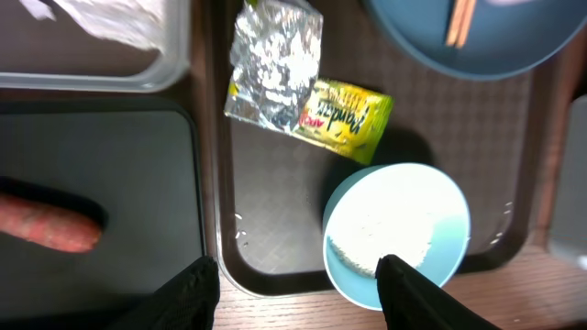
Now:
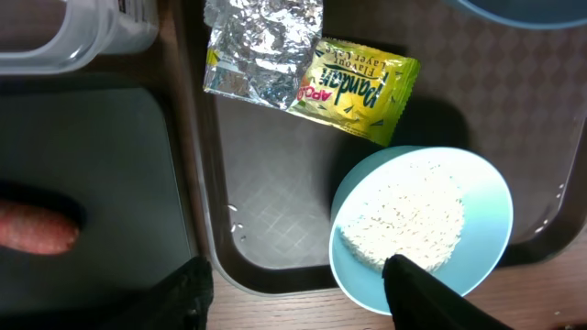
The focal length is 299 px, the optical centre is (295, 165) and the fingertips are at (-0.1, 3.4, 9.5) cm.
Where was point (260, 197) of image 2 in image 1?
[262, 207]
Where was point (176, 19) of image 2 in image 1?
[207, 59]
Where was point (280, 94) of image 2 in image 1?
[284, 120]
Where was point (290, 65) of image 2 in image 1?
[293, 98]
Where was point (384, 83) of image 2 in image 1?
[366, 115]
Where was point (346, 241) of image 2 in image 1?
[334, 248]
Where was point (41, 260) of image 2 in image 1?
[64, 261]
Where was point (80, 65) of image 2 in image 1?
[158, 88]
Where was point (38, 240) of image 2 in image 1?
[69, 238]
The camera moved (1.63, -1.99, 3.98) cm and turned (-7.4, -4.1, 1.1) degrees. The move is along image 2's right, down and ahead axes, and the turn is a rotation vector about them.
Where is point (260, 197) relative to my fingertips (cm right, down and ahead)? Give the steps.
Same point in image 1: (262, 207)
Lens distortion: small
With the camera's turn undone = (262, 207) rotated by (7.4, 4.1, -1.1) degrees = (284, 168)
Disparity in y = 168 − 197 = -29 px
Pixels from centre = 168 − 165 = 3 px
Depth = (focal length × move down − pixels from centre × move ahead) ÷ disparity = (299 × (-1.99) − 3 × 3.98) ÷ (-29) = (-595.01 − 11.94) ÷ (-29) = -606.95 ÷ (-29) = 20.9 cm
Right of the camera = (x − centre x) × depth ÷ focal length = (260 − 295) × 20.9 ÷ 299 = -2.4 cm
Down from the camera = (y − centre y) × depth ÷ focal length = (197 − 165) × 20.9 ÷ 299 = 2.2 cm
From the fingertips = (right, down, depth) − fingertips = (-2.4, 2.2, 20.9) − (-0.1, 3.4, 9.5) = (-2.3, -1.2, 11.4) cm
Between the fingers? no
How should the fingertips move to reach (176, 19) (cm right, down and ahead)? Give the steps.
Same point in image 1: (207, 59)
Lens distortion: small
With the camera's turn undone = (207, 59) rotated by (7.4, 4.1, -1.1) degrees = (223, 17)
Disparity in x = 223 − 176 = 47 px
Pixels from centre = 223 − 295 = -72 px
Depth = (focal length × move right − pixels from centre × move ahead) ÷ disparity = (299 × 1.63 − (-72) × 3.98) ÷ 47 = (487.37 − (-286.56)) ÷ 47 = 773.93 ÷ 47 = 16.5 cm
Right of the camera = (x − centre x) × depth ÷ focal length = (176 − 295) × 16.5 ÷ 299 = -6.6 cm
Down from the camera = (y − centre y) × depth ÷ focal length = (19 − 165) × 16.5 ÷ 299 = -8.1 cm
From the fingertips = (right, down, depth) − fingertips = (-6.6, -8.1, 16.5) − (-0.1, 3.4, 9.5) = (-6.5, -11.5, 7.0) cm
Between the fingers? no
